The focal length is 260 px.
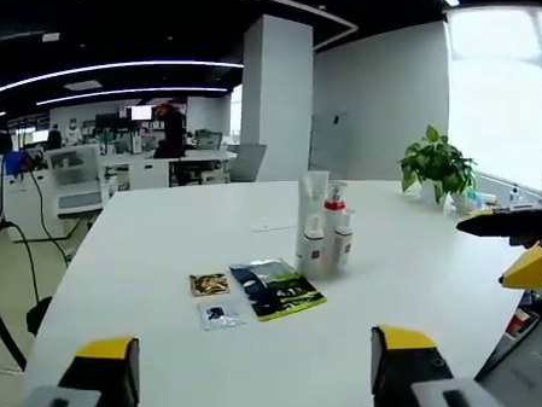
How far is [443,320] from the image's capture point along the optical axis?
309 millimetres

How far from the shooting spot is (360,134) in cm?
315.6

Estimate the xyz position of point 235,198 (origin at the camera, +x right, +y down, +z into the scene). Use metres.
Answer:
(-0.131, -0.019, 0.952)

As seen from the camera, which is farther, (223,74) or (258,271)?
(223,74)

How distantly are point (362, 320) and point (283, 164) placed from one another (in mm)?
2959

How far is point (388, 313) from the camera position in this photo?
34.1 centimetres

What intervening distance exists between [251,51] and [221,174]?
177.0 cm

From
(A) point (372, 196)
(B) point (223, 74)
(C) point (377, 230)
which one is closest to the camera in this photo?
(C) point (377, 230)

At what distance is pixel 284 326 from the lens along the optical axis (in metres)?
0.317

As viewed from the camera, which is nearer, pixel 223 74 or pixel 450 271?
pixel 450 271

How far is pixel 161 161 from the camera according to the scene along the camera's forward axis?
2.264m

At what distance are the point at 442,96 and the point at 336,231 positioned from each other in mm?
2614

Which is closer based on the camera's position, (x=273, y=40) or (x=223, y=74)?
(x=273, y=40)

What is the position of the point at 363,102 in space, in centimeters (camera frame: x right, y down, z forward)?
(124.3, -134.8, 303.7)

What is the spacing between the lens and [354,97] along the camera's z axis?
3.179m

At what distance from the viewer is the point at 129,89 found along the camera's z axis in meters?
4.527

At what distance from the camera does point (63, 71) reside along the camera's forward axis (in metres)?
3.146

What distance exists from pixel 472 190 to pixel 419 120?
1.744m

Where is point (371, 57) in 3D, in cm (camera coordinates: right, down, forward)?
(135.4, -194.5, 279.8)

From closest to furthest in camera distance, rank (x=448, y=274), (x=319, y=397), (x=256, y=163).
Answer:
(x=319, y=397) → (x=448, y=274) → (x=256, y=163)

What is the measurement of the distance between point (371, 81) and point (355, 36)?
836 mm

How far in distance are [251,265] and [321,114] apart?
12.392 feet

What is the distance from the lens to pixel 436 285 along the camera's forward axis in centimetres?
40.9
